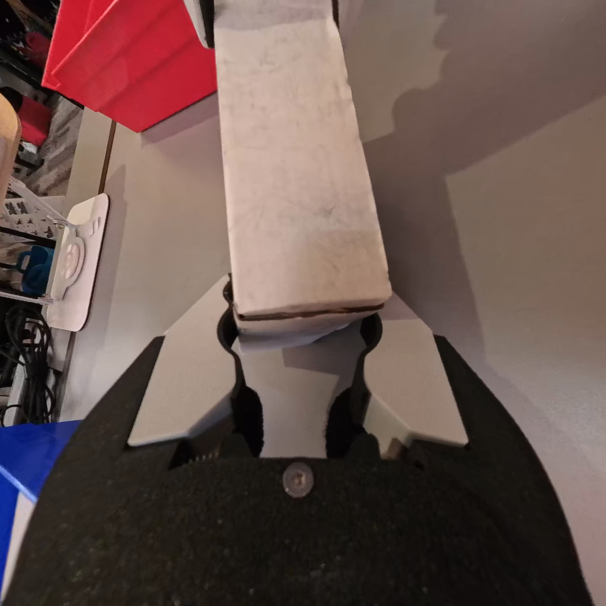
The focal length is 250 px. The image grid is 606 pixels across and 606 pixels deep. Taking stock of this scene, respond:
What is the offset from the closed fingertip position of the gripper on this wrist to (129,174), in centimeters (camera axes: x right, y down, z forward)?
(-26.2, -18.1, 23.2)

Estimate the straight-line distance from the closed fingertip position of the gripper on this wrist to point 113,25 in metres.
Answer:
0.300

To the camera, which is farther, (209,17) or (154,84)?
(154,84)

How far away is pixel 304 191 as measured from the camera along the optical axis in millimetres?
90

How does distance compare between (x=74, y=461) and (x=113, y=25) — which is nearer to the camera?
(x=74, y=461)

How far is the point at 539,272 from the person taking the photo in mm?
128

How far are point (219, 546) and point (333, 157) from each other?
0.109 m

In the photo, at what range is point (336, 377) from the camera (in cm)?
17.5

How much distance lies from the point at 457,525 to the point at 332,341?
0.136 meters

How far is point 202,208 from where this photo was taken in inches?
11.02

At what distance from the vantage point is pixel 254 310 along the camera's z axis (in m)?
0.080

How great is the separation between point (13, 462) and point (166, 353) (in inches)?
9.14

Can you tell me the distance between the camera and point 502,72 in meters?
0.150

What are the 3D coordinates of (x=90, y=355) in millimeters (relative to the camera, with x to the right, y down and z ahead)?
(-303, 75, 362)

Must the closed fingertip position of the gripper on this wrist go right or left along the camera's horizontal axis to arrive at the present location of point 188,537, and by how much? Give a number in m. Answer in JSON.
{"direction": "left", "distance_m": 0.019}

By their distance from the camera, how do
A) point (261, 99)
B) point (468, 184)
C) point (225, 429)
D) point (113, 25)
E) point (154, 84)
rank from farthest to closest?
1. point (154, 84)
2. point (113, 25)
3. point (468, 184)
4. point (261, 99)
5. point (225, 429)

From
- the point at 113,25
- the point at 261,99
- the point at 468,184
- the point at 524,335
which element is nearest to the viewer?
the point at 261,99

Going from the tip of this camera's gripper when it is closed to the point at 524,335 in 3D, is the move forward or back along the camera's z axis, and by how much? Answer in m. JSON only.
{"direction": "back", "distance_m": 0.025}

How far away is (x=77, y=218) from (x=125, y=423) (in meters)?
0.568

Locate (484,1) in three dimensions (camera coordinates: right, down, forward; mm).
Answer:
(115, -191, 161)

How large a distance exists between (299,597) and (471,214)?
0.176 meters

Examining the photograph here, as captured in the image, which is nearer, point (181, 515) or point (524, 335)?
point (181, 515)

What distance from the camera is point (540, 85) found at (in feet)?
0.458

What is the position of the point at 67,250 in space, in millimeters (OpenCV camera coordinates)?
(-404, -90, 437)

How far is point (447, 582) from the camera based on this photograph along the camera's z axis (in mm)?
38

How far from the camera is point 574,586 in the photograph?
0.041m

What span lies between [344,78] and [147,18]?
25.0 centimetres
